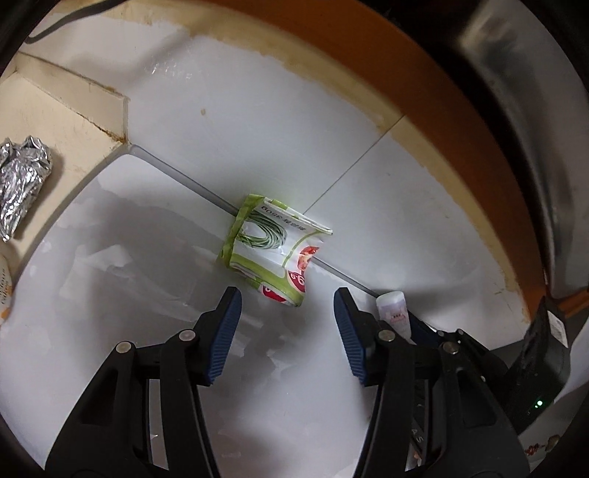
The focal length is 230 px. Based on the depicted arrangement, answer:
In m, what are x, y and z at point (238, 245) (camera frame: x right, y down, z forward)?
(-0.031, 0.009, 0.133)

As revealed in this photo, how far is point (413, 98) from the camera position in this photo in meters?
0.075

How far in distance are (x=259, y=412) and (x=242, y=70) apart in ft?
0.588

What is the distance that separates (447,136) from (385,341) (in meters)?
0.093

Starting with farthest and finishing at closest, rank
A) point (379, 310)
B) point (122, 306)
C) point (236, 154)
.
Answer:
point (379, 310)
point (236, 154)
point (122, 306)

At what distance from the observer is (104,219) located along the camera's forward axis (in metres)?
0.101

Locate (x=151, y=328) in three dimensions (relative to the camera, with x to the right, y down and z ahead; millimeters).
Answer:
(-72, 50, 93)

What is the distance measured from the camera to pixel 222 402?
91mm

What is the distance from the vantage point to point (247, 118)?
109mm

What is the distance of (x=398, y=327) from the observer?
145mm

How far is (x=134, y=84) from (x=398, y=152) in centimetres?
17.2

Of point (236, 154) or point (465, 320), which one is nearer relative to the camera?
point (236, 154)

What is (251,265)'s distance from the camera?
131 millimetres

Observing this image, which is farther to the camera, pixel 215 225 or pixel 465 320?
pixel 465 320

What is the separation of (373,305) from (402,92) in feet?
0.503

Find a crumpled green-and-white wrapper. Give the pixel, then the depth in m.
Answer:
[272, 250], 0.139 m

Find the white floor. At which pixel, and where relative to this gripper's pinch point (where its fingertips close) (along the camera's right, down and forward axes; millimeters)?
(110, 276), offset (-96, -10, -39)

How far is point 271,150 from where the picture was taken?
121 mm

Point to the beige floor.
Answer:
(74, 147)

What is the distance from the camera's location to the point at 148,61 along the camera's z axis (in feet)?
0.294
